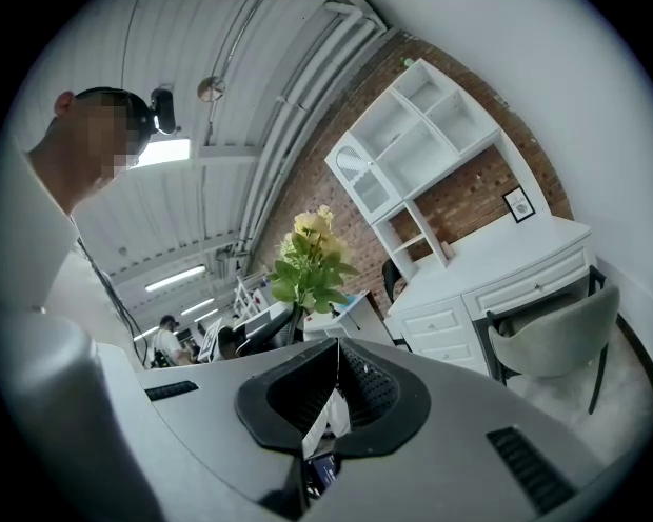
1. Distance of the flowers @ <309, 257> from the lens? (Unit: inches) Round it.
9in from the camera.
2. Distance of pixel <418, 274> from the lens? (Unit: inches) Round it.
40in from the camera.
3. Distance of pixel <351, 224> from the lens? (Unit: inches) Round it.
60in from the camera.
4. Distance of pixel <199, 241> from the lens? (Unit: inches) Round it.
100in from the camera.
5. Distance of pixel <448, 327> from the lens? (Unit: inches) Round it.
23in from the camera.
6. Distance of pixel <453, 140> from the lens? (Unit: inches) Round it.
26in from the camera.
